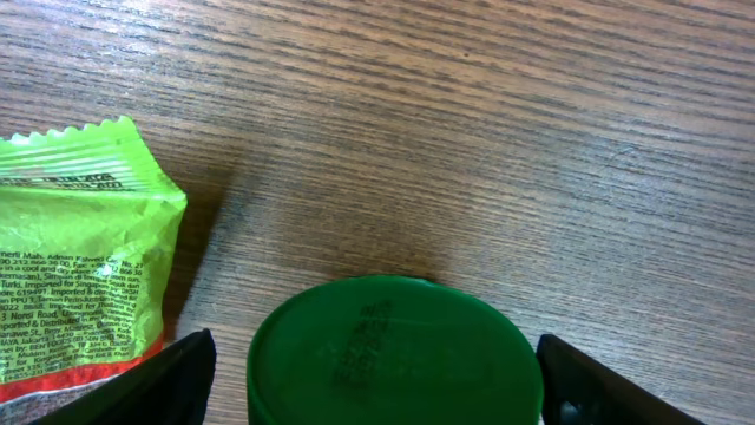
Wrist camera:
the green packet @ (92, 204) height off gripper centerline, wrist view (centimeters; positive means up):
4
